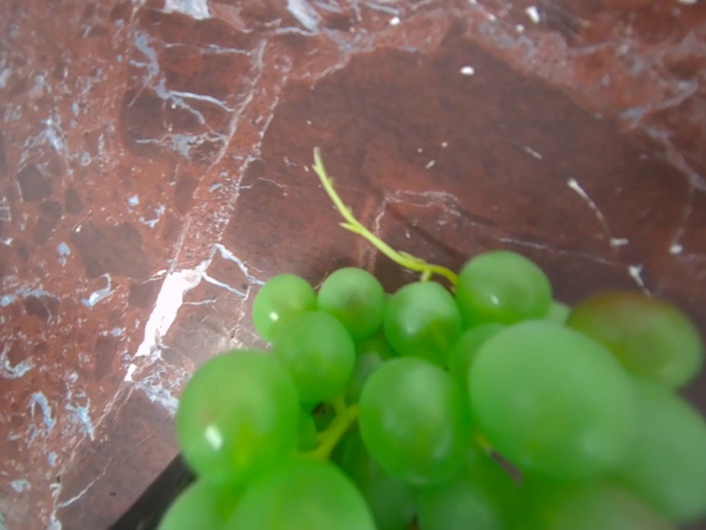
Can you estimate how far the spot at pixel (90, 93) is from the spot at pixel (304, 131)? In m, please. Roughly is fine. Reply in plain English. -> The estimated distance from the spot at pixel (90, 93) to the spot at pixel (304, 131) is 0.10 metres.
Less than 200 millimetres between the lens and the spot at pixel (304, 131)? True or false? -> True
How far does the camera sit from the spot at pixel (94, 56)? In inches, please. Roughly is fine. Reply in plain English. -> The estimated depth of the spot at pixel (94, 56) from the camera is 5 inches.
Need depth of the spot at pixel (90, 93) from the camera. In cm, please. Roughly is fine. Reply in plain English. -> In this image, the depth of the spot at pixel (90, 93) is roughly 12 centimetres.
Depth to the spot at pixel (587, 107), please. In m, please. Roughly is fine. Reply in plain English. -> The estimated depth of the spot at pixel (587, 107) from the camera is 0.10 metres.
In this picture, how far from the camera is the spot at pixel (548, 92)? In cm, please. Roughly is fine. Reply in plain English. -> The z-distance from the camera to the spot at pixel (548, 92) is 10 centimetres.
